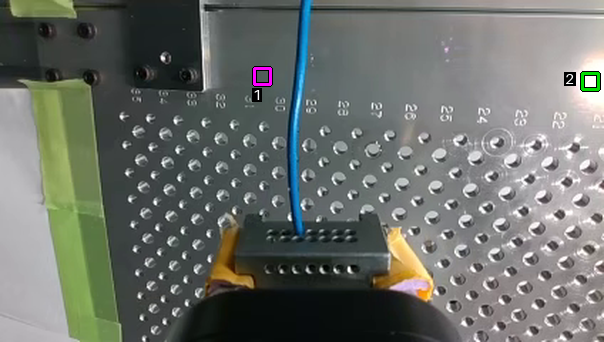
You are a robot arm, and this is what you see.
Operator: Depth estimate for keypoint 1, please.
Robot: 0.266 m.
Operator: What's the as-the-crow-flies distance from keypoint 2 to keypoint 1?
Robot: 0.183 m.
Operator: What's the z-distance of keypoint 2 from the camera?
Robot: 0.229 m.
